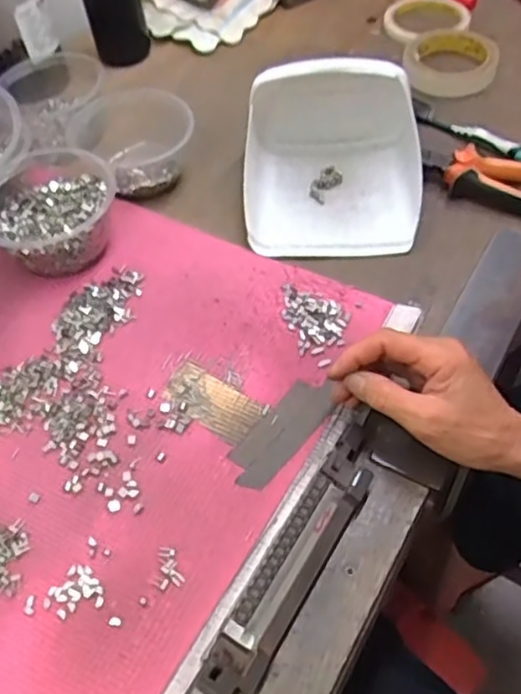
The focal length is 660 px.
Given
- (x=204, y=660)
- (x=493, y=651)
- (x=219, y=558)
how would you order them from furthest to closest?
(x=493, y=651), (x=219, y=558), (x=204, y=660)

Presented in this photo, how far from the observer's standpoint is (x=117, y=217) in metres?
0.597

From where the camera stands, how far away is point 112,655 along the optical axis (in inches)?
15.24

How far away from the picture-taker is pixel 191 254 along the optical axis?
57.0cm

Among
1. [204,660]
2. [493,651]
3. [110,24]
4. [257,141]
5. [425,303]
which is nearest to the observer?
[204,660]

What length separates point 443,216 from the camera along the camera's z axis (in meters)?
0.590

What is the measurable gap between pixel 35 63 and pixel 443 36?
451mm

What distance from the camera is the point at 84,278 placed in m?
0.555

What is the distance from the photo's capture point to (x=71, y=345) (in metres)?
0.516

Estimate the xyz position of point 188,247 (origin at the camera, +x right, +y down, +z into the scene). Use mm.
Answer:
(-62, -87, 577)

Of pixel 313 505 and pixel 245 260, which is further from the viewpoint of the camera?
pixel 245 260

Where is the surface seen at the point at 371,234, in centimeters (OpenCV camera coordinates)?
(9.6, -9.7, 57.1)

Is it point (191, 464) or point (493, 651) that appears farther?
point (493, 651)

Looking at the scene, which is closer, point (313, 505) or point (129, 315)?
point (313, 505)

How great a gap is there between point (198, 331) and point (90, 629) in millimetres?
225

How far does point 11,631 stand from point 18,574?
3.3 cm

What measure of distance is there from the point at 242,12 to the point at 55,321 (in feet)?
1.571

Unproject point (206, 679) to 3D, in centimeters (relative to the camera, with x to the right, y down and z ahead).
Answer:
(-2.9, 17.9, 36.3)

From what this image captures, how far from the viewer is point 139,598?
40.4 centimetres

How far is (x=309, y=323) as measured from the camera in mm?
511

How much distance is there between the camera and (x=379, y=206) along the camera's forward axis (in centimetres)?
59.8

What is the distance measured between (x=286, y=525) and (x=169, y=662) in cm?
10.2

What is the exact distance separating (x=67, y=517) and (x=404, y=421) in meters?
0.227
